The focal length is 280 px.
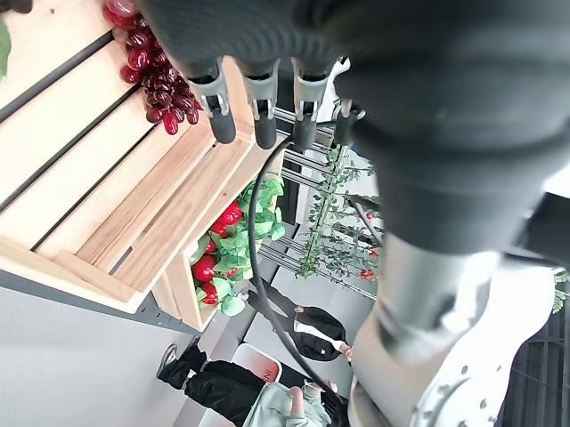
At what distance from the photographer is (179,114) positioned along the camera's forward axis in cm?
35.6

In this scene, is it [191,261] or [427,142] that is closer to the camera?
[427,142]

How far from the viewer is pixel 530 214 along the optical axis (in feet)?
0.310

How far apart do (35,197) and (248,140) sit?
27.2cm

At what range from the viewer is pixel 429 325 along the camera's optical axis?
0.317ft

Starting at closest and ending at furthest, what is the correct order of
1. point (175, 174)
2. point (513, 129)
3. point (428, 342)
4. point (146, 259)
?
point (513, 129) < point (428, 342) < point (146, 259) < point (175, 174)

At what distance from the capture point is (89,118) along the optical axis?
0.294 meters

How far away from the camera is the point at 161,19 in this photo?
68 mm

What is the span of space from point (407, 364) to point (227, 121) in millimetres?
146

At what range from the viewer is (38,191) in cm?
26.9

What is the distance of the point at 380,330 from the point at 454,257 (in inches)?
2.13

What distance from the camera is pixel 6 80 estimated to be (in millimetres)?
221

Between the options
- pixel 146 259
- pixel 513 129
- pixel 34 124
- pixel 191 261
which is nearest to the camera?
pixel 513 129

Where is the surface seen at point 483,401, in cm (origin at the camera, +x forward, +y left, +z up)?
(12.5, -8.6, -7.8)

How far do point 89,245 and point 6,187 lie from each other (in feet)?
0.327

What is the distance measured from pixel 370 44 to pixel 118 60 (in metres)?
0.358

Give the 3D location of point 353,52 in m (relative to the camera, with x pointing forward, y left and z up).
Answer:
(0.055, -0.012, 0.035)

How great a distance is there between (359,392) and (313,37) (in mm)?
160

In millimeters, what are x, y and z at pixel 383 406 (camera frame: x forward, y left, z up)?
(133, -44, -85)

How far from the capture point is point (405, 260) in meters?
0.084

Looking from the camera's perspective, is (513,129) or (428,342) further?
(428,342)

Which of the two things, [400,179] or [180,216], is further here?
[180,216]

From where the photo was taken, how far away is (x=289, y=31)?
0.217 ft
